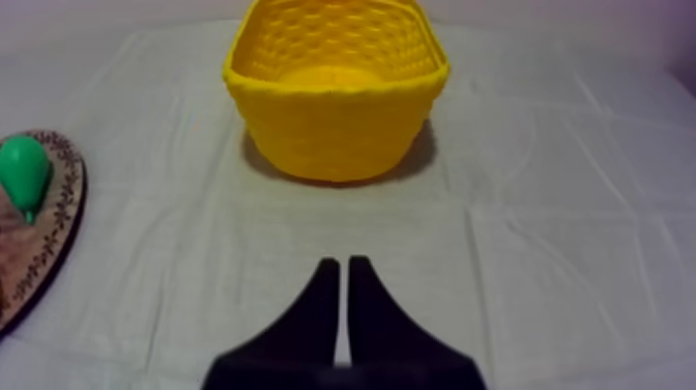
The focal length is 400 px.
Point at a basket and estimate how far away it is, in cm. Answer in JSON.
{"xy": [337, 92], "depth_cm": 25.9}
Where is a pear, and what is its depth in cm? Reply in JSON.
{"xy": [23, 171], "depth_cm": 27.7}
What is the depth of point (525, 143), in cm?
38.6
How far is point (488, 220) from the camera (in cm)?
31.9
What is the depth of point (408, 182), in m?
0.343
